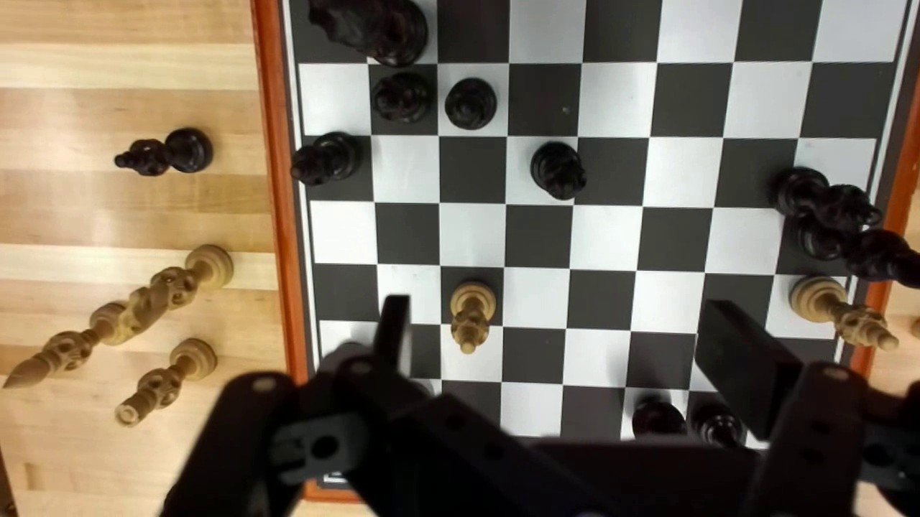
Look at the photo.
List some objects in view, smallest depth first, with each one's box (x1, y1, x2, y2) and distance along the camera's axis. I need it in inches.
1. black chess piece: [308, 0, 428, 67]; 9.8 in
2. chess board: [278, 0, 917, 440]; 10.4 in
3. black chess piece: [530, 142, 586, 200]; 10.5 in
4. black chess piece: [290, 132, 362, 187]; 11.0 in
5. black chess piece: [445, 78, 497, 131]; 11.0 in
6. black chess piece: [371, 73, 434, 124]; 11.1 in
7. black chess piece: [771, 167, 882, 233]; 11.1 in
8. light wooden chess piece: [789, 276, 899, 350]; 11.8 in
9. light wooden chess piece: [450, 282, 497, 354]; 12.3 in
10. black chess piece: [114, 128, 213, 177]; 12.7 in
11. black chess piece: [690, 404, 744, 448]; 12.8 in
12. black chess piece: [632, 396, 687, 437]; 12.8 in
13. light wooden chess piece: [3, 302, 131, 388]; 13.0 in
14. light wooden chess piece: [119, 245, 234, 337]; 13.7 in
15. light wooden chess piece: [115, 338, 218, 427]; 14.6 in

